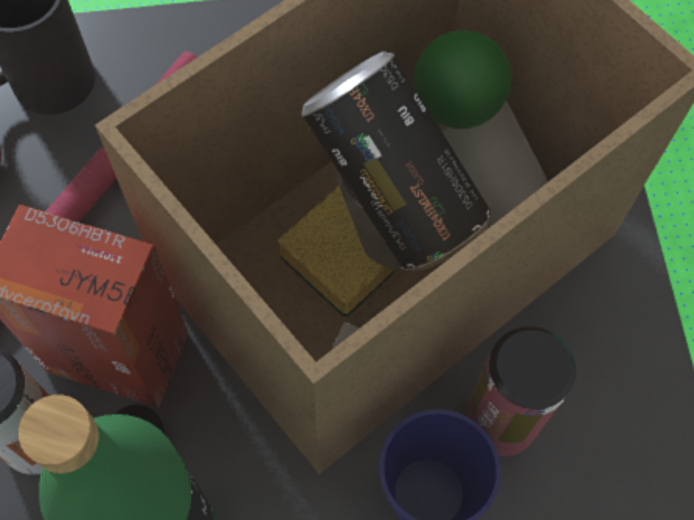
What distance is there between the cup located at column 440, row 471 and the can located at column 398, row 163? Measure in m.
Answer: 0.245m
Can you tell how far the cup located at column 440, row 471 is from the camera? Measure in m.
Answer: 0.706m
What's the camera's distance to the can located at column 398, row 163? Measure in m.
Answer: 0.580m
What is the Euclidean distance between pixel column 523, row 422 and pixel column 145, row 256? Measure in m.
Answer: 0.258m
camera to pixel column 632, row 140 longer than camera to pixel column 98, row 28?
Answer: No
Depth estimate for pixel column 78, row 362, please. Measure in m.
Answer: 0.675m
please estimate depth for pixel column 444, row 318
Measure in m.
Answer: 0.601m
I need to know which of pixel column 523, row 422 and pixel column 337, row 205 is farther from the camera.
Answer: Pixel column 337, row 205
